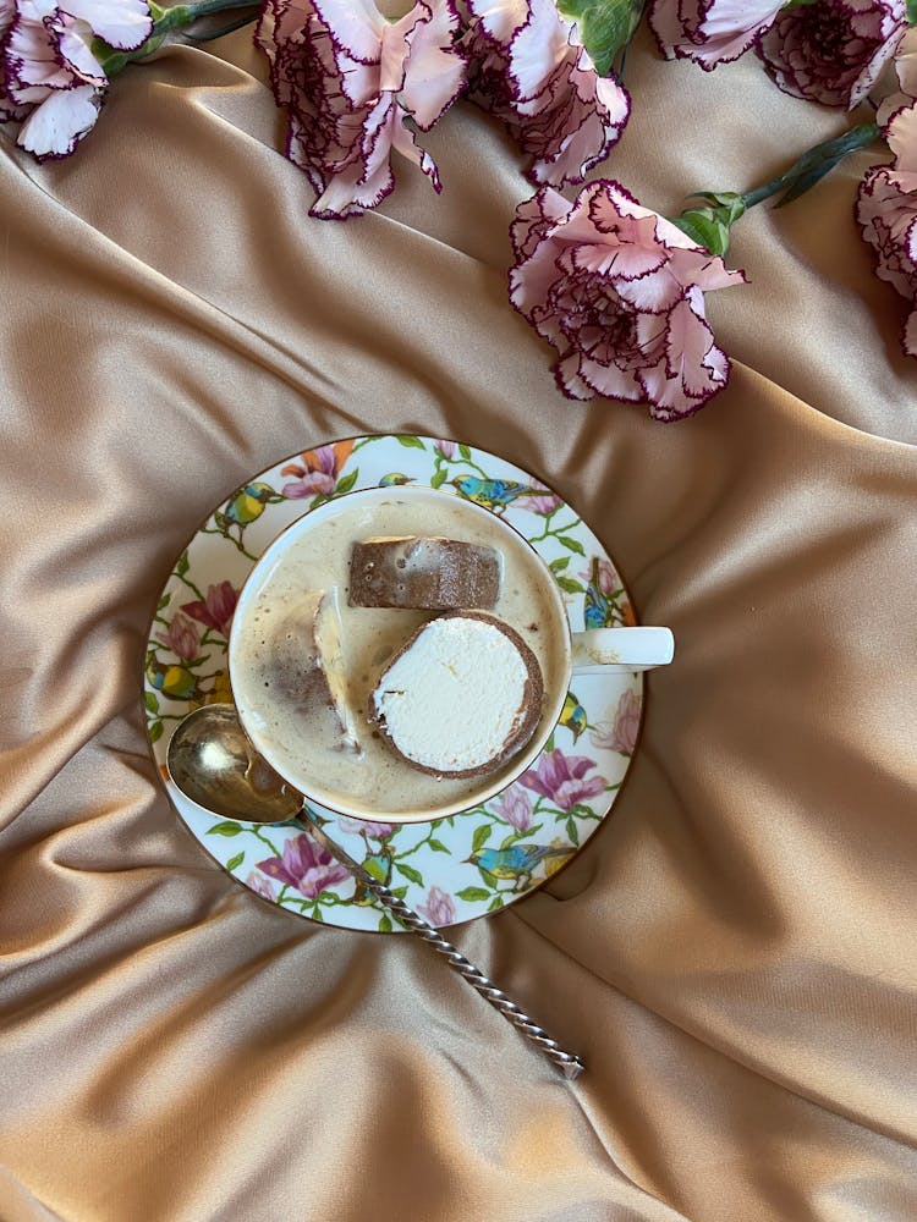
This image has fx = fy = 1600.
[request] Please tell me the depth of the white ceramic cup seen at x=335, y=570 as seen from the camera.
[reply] approximately 45.4 cm
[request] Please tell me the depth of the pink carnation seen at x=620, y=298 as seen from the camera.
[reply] approximately 43.2 cm
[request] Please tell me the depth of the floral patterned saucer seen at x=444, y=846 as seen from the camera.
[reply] approximately 47.2 cm
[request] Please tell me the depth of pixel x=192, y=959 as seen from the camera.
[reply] approximately 46.7 cm
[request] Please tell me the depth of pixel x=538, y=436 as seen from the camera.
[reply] approximately 47.4 cm
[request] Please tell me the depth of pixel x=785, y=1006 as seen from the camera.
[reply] approximately 44.9 cm
